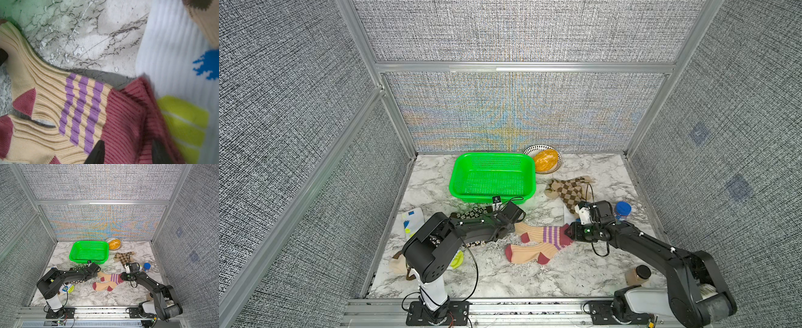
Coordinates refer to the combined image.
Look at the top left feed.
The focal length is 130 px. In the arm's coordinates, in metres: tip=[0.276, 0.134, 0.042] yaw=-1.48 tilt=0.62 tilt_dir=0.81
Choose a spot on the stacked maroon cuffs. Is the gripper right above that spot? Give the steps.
Stacked maroon cuffs: pixel (124, 129)
Spot straight below the gripper: (135, 140)
Gap right in the picture ≈ -0.013 m
Gap up in the picture ≈ 0.005 m
Picture right, in the arm's axes = (cos(yaw), sin(yaw)) = (cos(-1.48), sin(-1.48)) = (0.091, -0.996)
Picture up, in the arm's axes = (-sin(yaw), cos(yaw)) = (0.996, 0.091)
Move = gap right × picture right + gap up × picture up = -0.013 × (0.091, -0.996) + 0.005 × (0.996, 0.091) = (0.004, 0.013) m
Goal = tip + move = (0.276, 0.134) + (0.004, 0.013) = (0.280, 0.147) m
Distance to move = √(0.004² + 0.013²) = 0.014 m
Lined up (within 0.02 m)? 0.014 < 0.02, so yes
